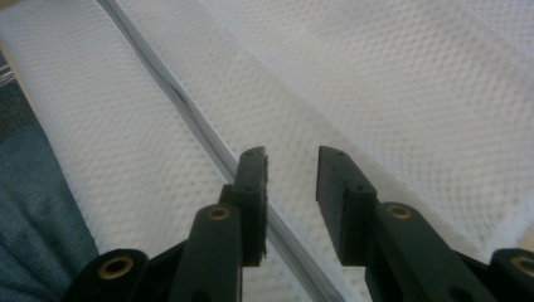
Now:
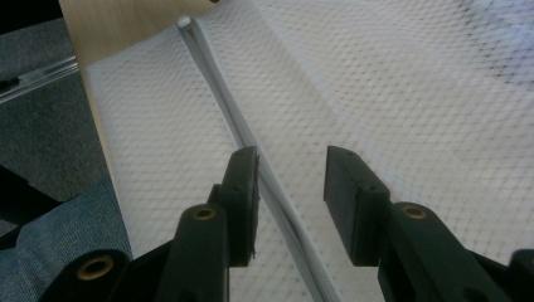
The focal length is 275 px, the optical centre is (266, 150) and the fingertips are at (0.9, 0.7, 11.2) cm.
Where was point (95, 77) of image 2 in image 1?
[4, 30]
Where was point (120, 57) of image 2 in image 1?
[25, 7]
